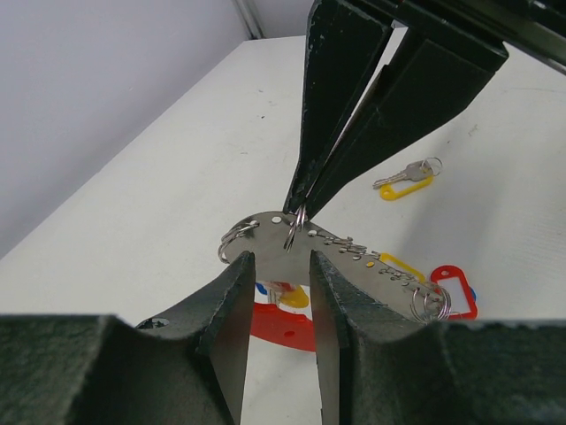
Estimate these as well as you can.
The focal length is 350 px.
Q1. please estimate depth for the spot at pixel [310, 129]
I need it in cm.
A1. 11.5cm

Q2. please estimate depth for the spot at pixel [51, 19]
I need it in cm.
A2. 51.5cm

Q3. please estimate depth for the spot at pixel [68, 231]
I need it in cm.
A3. 50.3cm

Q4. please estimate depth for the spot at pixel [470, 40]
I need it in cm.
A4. 8.7cm

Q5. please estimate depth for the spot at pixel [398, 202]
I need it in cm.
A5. 30.5cm

